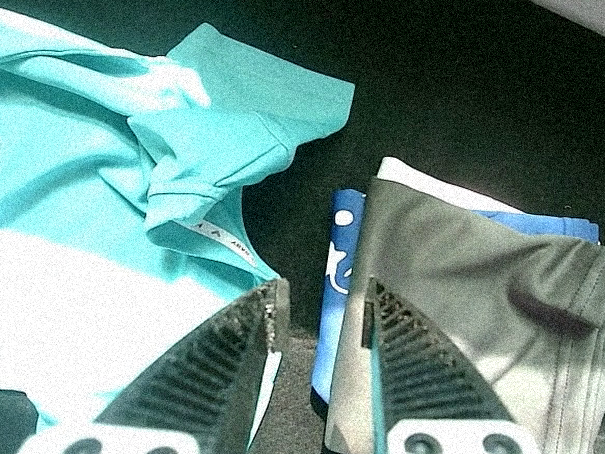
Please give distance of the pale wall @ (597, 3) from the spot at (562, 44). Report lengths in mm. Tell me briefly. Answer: Just about 35 millimetres.
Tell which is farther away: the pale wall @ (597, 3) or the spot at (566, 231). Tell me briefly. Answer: The pale wall @ (597, 3) is further.
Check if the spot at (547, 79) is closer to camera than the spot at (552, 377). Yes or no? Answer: no
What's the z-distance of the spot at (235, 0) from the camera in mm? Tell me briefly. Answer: About 328 millimetres.
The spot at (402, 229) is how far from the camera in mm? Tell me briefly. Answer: Maybe 279 millimetres.
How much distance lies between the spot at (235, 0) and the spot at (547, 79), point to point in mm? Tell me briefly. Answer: My estimate is 244 millimetres.
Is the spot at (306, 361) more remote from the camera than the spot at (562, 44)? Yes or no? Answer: no
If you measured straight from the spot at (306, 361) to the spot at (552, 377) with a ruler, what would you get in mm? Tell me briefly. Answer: Close to 148 millimetres.
